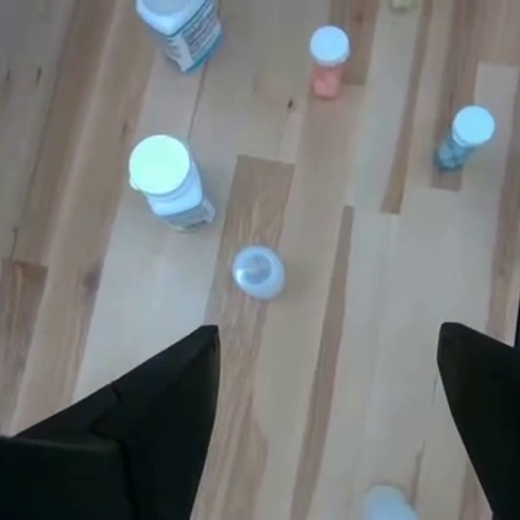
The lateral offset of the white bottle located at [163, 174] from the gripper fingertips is 87 millimetres left.
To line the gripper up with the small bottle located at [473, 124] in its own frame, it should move 113 millimetres right and 37 millimetres up.
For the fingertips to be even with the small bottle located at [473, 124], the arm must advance 226 millimetres.
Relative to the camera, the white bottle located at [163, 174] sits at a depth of 290 millimetres.
